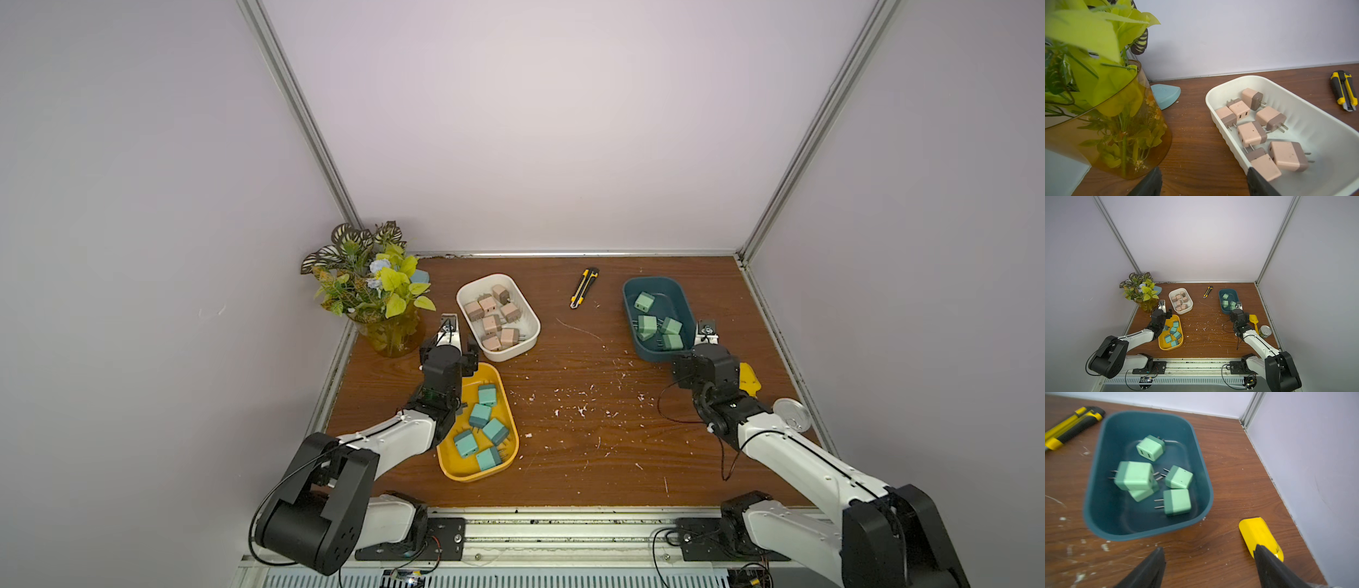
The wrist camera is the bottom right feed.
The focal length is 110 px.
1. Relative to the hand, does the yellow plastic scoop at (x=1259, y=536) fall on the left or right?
Right, that's it.
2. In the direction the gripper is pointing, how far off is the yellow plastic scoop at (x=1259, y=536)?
That'd be 102 mm.
